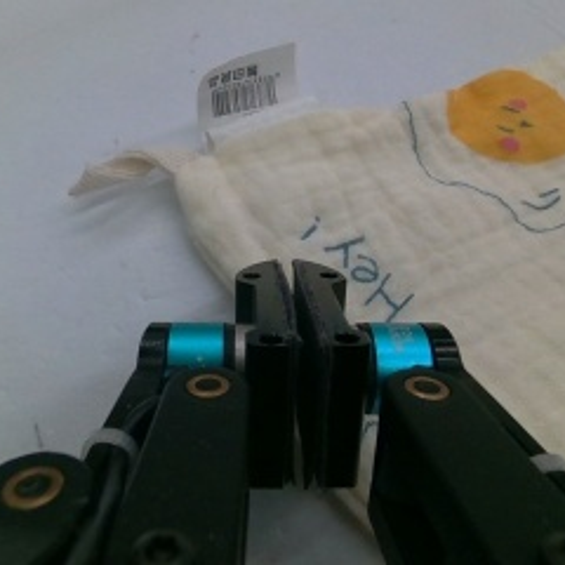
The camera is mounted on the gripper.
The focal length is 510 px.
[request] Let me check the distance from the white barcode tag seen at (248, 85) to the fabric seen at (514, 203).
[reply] 80 mm
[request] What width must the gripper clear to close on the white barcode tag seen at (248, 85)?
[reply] 16 mm
